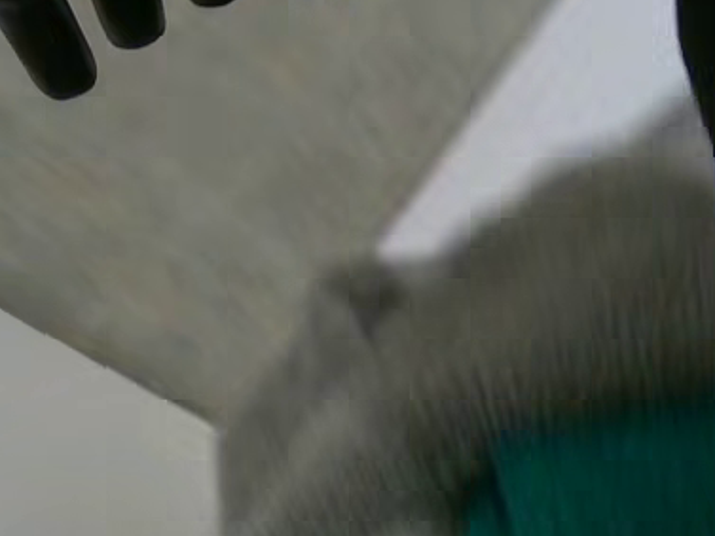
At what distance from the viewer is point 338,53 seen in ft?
1.771

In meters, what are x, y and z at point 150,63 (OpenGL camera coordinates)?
(-0.143, 0.141, -0.509)

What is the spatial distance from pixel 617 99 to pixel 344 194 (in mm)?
221

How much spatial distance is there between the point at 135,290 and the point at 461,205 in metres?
0.246

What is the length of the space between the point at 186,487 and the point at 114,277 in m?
0.160

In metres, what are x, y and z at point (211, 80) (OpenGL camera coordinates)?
(-0.103, 0.133, -0.522)

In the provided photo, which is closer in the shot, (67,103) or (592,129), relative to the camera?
(592,129)

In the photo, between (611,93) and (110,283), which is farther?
(110,283)

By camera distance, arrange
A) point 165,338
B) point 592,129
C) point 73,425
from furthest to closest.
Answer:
point 165,338
point 73,425
point 592,129

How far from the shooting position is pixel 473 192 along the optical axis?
50.5cm

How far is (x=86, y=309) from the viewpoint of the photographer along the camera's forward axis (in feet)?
1.783

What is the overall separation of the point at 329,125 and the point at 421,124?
0.073 meters

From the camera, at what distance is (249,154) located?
1.781ft

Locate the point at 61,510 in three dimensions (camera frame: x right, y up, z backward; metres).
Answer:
(-0.172, -0.141, -0.431)

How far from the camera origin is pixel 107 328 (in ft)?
1.807

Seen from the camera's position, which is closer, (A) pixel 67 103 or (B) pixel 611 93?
(B) pixel 611 93

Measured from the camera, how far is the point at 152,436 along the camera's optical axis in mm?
525

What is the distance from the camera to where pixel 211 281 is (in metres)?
0.561

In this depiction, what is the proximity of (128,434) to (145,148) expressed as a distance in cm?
20.0

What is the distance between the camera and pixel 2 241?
20.31 inches

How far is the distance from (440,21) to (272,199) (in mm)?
183

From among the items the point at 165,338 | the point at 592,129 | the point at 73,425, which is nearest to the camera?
the point at 592,129

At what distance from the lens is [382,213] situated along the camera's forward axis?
0.582 m
